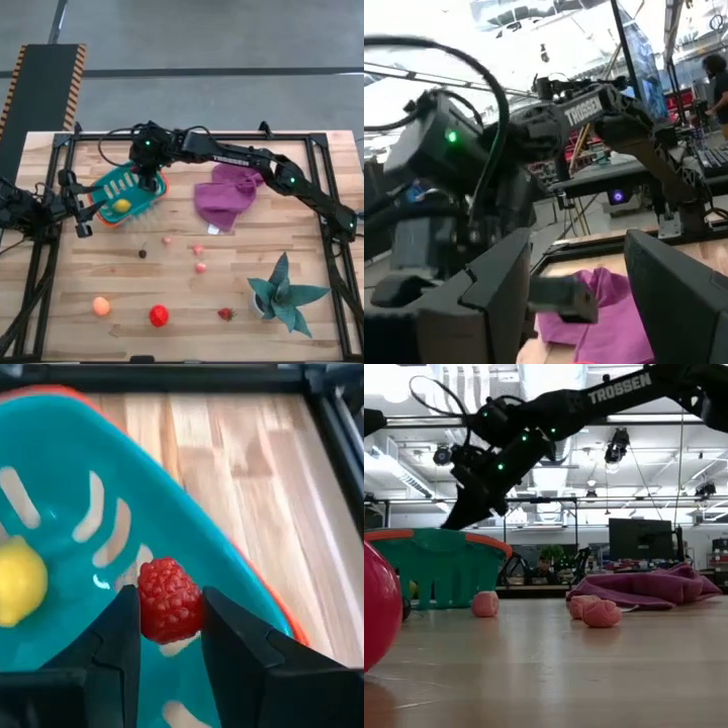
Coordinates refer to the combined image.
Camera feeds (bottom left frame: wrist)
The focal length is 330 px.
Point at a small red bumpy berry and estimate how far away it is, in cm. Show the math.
Pixel: (169, 599)
Endpoints: (167, 557), (174, 641)
Size in pixels = √((174 − 167)² + (641 − 557)²) = 84 px
True size ≈ 2.8 cm
Depth = focal length × true size / size in pixels = 330 × 2.8 / 84 = 11.0 cm
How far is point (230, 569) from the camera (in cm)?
14.6
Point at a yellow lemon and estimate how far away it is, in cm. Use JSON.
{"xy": [10, 582], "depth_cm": 19.9}
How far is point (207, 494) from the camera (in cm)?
27.9
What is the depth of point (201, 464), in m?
0.29
